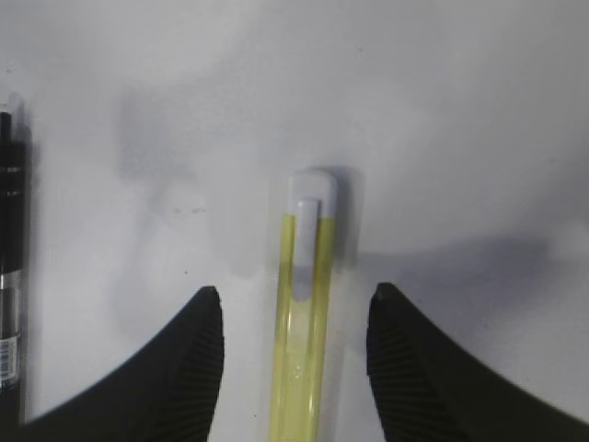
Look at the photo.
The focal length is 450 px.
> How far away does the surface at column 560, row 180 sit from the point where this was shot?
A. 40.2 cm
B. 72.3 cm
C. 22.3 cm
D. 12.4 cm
D. 12.4 cm
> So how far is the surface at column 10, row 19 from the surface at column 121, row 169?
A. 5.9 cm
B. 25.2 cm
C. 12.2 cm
A. 5.9 cm
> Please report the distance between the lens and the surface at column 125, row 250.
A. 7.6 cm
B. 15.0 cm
B. 15.0 cm
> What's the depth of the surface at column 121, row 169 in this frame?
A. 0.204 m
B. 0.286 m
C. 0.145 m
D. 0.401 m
C. 0.145 m
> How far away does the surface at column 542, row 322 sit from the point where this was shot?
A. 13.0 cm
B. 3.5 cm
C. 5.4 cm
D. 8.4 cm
A. 13.0 cm
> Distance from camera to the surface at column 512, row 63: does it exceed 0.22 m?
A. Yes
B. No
B. No
